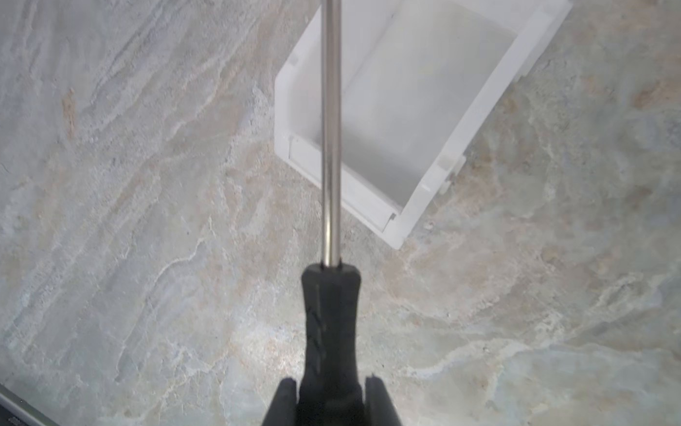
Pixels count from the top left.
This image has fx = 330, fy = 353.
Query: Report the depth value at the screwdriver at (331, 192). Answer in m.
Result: 0.099m
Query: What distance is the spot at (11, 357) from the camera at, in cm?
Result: 38.2cm
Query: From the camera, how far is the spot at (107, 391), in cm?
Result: 33.9cm
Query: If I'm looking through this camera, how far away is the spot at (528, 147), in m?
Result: 0.238m
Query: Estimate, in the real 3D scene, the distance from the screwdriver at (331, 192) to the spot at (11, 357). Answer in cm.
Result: 49.9cm
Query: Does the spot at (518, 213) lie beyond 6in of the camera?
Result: yes
